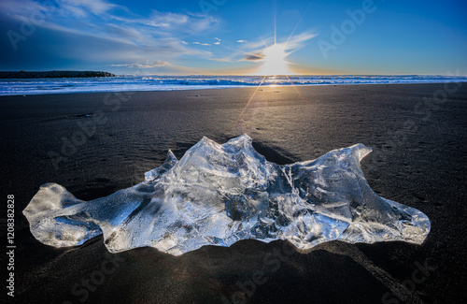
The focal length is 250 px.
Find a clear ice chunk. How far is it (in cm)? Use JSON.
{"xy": [231, 205], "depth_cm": 56.9}
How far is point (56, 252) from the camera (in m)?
0.52
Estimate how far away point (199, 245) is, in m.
0.52
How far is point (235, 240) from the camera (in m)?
0.54
